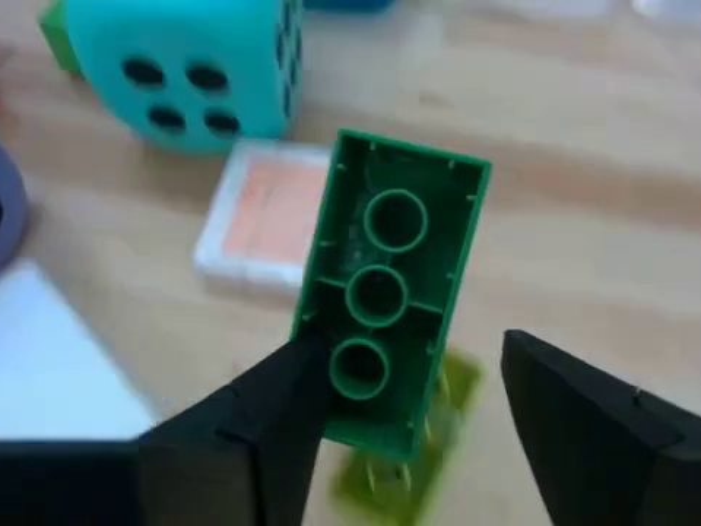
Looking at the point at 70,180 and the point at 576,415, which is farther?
the point at 70,180

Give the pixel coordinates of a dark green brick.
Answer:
(395, 278)

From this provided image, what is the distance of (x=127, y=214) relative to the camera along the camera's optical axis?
0.735 ft

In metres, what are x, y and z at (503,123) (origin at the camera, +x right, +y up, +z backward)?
(0.083, 0.075, -0.255)

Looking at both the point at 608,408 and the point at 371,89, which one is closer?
the point at 608,408

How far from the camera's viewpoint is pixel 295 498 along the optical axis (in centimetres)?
8.0

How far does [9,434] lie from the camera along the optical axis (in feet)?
0.524

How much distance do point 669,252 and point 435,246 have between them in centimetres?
17.2

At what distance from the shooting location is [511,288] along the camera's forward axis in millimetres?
208

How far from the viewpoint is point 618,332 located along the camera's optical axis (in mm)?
199

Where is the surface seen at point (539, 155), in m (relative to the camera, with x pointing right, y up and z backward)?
(0.099, 0.056, -0.245)

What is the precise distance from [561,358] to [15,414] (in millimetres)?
171

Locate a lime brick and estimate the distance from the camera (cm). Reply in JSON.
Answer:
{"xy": [402, 475], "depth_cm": 15.2}

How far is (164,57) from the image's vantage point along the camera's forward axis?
0.187m

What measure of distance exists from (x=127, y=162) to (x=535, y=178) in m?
0.201

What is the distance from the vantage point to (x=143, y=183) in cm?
23.2

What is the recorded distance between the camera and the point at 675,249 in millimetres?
218

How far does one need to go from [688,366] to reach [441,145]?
150mm

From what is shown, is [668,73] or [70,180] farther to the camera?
[668,73]
